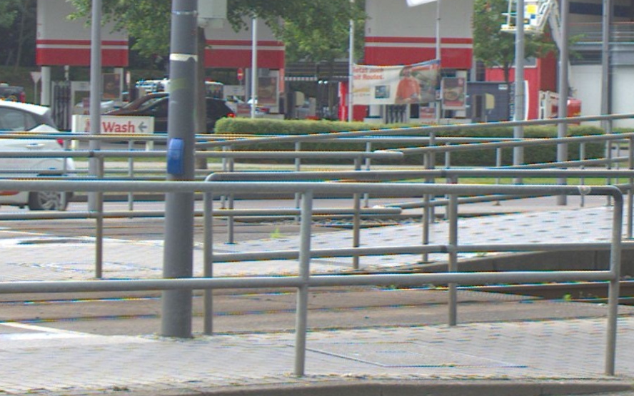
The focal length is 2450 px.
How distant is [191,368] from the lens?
38.2 feet

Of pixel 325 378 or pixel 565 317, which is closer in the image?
pixel 325 378

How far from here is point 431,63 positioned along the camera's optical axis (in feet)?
219

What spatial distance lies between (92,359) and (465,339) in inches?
101

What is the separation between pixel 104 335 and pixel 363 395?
263 cm

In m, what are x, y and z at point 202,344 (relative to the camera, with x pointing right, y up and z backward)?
(-0.59, -0.75, -12.64)

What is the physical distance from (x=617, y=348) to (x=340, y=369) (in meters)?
2.38

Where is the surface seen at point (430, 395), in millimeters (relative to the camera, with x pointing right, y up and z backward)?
(511, -889, -11124)

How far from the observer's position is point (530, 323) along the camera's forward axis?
1446 centimetres

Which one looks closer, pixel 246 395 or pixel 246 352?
pixel 246 395

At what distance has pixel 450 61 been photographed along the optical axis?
220 ft

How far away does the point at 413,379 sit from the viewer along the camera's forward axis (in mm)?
11698

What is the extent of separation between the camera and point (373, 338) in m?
13.5

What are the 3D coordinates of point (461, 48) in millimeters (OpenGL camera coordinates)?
(3951, 4067, -66968)

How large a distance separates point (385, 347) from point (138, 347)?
1468mm

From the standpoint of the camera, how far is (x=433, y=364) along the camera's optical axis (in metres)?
12.6

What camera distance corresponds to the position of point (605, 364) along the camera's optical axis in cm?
1297

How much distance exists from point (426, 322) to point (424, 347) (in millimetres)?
1160

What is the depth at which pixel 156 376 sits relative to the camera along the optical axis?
37.2 feet

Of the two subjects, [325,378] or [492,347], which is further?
[492,347]

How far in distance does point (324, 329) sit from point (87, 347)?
199 centimetres

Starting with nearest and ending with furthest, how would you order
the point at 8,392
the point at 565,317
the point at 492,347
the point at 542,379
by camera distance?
1. the point at 8,392
2. the point at 542,379
3. the point at 492,347
4. the point at 565,317

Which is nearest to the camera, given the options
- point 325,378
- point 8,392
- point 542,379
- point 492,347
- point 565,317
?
point 8,392
